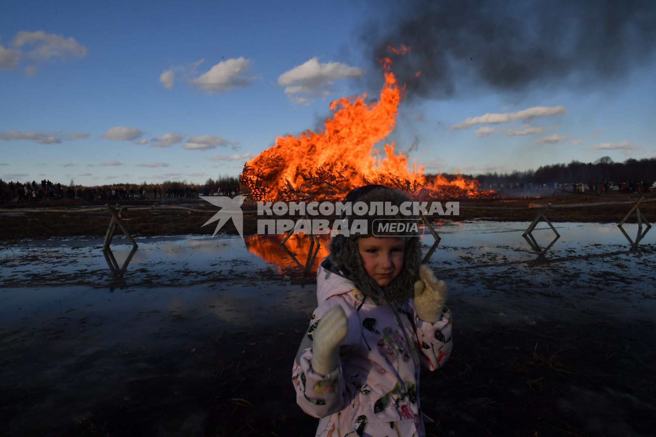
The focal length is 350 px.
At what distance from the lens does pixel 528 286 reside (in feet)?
22.2

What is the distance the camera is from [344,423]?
177 centimetres

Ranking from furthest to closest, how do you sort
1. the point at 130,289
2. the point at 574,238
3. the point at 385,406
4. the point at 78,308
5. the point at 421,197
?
the point at 421,197 → the point at 574,238 → the point at 130,289 → the point at 78,308 → the point at 385,406

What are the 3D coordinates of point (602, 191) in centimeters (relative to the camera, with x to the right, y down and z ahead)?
(4531, -443, 5716)

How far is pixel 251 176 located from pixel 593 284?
38.7 feet

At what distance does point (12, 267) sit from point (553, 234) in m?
18.0

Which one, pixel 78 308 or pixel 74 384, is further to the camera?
pixel 78 308

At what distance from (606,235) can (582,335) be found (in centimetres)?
1189

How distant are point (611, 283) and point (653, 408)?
478 centimetres

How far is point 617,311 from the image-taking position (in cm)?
535

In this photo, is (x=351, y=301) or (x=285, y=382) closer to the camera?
(x=351, y=301)

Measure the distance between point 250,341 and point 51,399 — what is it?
2038 millimetres

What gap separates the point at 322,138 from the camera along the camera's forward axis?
14.1 meters

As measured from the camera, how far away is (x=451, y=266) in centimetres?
848

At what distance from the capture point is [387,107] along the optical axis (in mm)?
14953

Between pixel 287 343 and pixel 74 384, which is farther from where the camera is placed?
pixel 287 343

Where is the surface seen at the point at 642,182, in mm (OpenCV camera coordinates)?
(58050, -6597, 63906)

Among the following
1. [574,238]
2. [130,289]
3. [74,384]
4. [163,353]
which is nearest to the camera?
[74,384]

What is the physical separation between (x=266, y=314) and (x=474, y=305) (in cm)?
341

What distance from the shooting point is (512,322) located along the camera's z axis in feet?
16.4

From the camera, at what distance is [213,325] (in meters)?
5.06

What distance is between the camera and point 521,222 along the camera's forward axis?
1923 centimetres

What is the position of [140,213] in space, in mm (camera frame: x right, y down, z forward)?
(-14333, -353, 26500)
